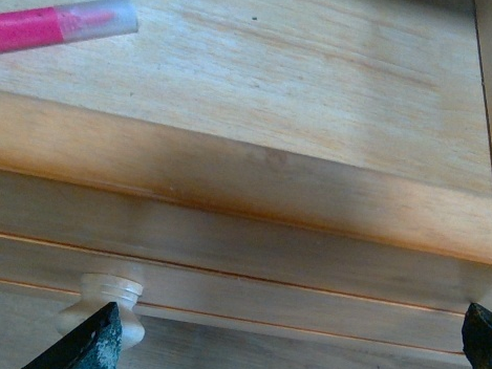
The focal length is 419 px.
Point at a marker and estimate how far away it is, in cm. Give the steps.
Position in the image: (15, 33)
Opposite edges: (21, 11), (28, 50)
Apparent span = sqrt((28 - 21)^2 + (50 - 11)^2) = 40 px
True span ≈ 1.6 cm
Depth = focal length * true span / apparent span = 419 * 1.6 / 40 = 16.8 cm
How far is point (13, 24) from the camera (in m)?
0.177
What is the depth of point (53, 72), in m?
0.181
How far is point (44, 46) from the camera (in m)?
0.185
